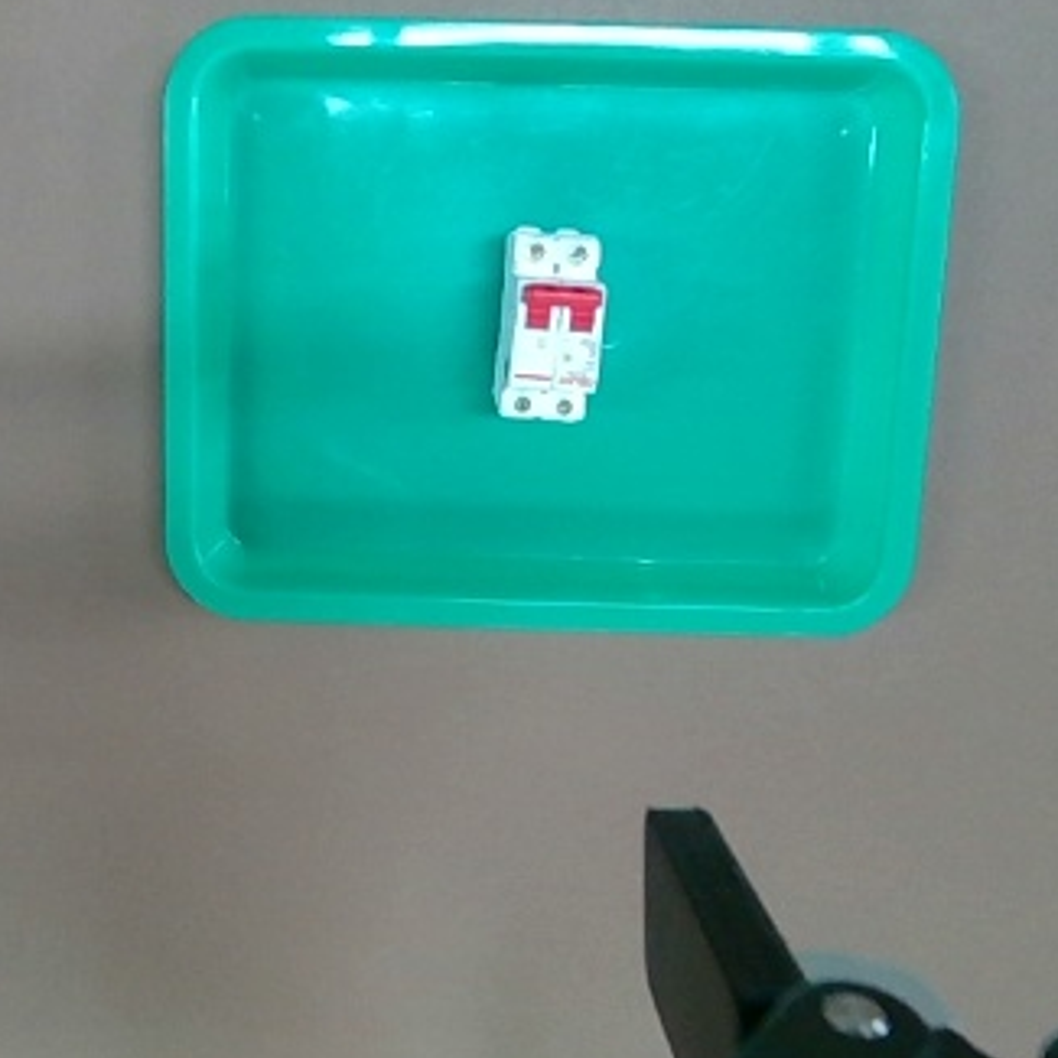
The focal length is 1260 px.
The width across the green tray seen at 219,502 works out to 33 centimeters.
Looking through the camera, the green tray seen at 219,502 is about 57 centimeters away.
